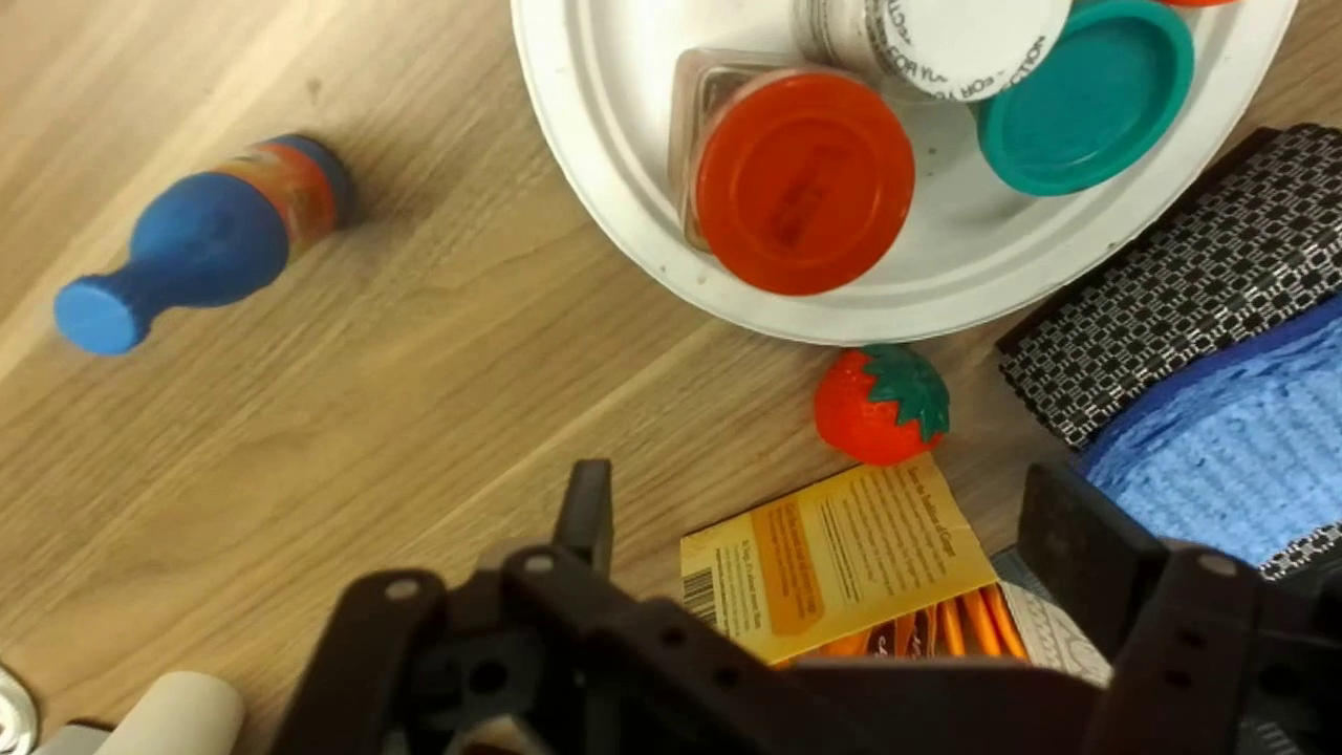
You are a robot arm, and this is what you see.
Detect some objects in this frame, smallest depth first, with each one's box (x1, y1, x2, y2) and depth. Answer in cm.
1. red lid jar: [672, 67, 914, 296], 14.9 cm
2. white lid jar: [793, 0, 1072, 102], 16.1 cm
3. blue toy bottle: [55, 135, 353, 354], 19.0 cm
4. teal lid container: [977, 0, 1195, 196], 19.3 cm
5. blue cloth: [1082, 296, 1342, 563], 21.6 cm
6. black patterned cloth: [998, 125, 1342, 451], 22.1 cm
7. red toy strawberry: [815, 344, 949, 466], 25.7 cm
8. white plate: [513, 0, 1296, 345], 26.0 cm

